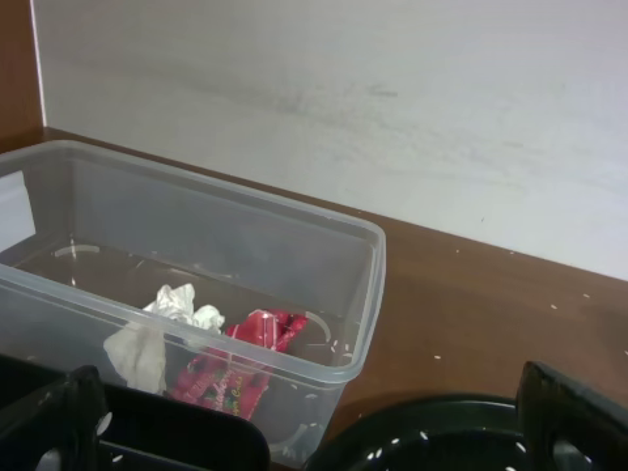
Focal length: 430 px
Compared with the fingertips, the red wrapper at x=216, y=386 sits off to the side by 5cm left.
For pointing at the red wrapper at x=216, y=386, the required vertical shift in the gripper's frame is down.
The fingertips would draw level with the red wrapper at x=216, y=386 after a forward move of 10cm.
